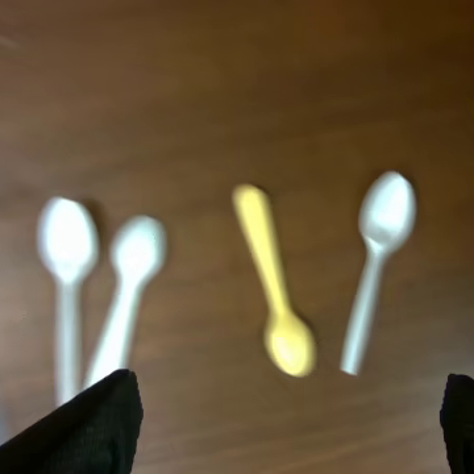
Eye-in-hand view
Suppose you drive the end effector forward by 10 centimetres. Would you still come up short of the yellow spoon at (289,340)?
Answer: Yes.
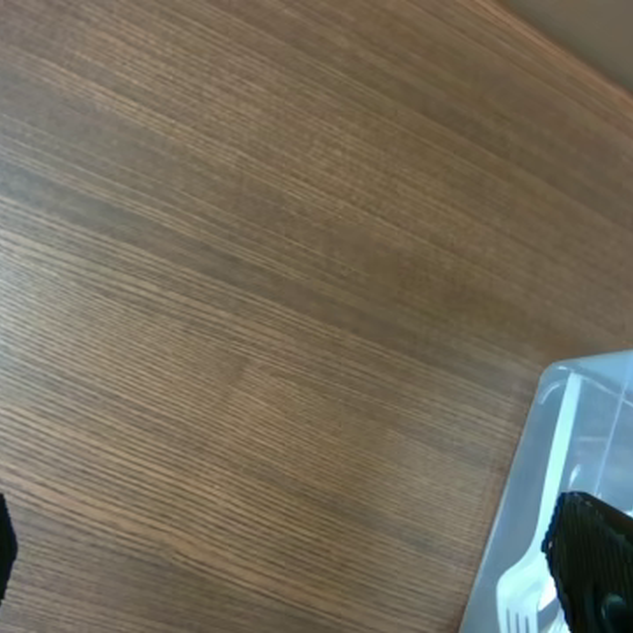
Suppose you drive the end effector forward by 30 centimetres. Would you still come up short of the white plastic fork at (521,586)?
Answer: No.
